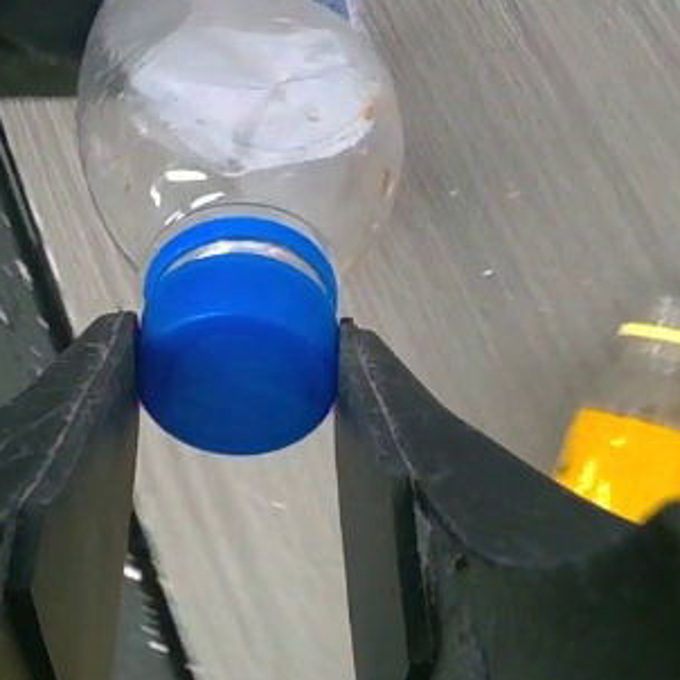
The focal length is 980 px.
Turn the image upside down: which of the blue cap @ 239,311 or the yellow bottle @ 645,451 would now appear lower?
a: the yellow bottle
b: the blue cap
Answer: b
Suppose the frame gets spun around a half turn. Would the yellow bottle @ 645,451 then be to the left or right of the blue cap @ 239,311?
a: right
b: left
Answer: b
Suppose a light puff of air blows the blue cap @ 239,311 slightly toward the camera's left. Do the blue cap @ 239,311 and the yellow bottle @ 645,451 end up further apart or closer together?
a: further apart
b: closer together
Answer: a
